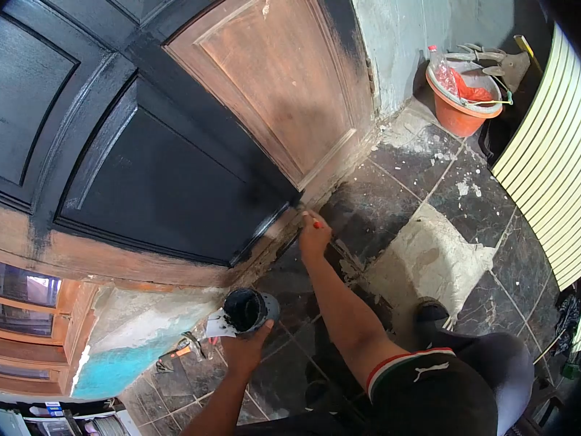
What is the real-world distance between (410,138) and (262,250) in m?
0.673

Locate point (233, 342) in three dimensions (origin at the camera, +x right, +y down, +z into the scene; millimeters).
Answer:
(-102, 233, 364)

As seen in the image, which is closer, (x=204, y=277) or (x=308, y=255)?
(x=308, y=255)

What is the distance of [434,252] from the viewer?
0.578 m

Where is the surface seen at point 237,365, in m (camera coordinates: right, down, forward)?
(-0.094, 0.275, 0.344)

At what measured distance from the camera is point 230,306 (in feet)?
1.393

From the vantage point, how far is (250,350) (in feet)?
1.181

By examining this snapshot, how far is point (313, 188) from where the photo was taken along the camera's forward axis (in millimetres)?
758

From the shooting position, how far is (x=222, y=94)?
32.7cm

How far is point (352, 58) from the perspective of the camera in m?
0.438

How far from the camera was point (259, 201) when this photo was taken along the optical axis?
1.961ft

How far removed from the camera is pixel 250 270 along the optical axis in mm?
782

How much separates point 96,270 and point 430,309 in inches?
33.05

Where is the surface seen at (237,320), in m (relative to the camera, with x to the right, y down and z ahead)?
(-0.108, 0.216, 0.425)

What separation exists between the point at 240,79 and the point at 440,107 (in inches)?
26.37

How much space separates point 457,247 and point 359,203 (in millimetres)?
362

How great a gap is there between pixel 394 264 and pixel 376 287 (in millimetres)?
86

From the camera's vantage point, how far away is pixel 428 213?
61.6 centimetres

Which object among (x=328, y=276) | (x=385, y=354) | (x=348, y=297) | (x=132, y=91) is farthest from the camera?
(x=328, y=276)

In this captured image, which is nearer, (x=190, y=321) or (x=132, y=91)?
(x=132, y=91)

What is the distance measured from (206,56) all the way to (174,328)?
2.896ft

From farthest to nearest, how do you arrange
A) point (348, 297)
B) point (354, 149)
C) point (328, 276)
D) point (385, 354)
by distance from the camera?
1. point (354, 149)
2. point (328, 276)
3. point (348, 297)
4. point (385, 354)

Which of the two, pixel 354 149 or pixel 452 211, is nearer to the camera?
pixel 452 211
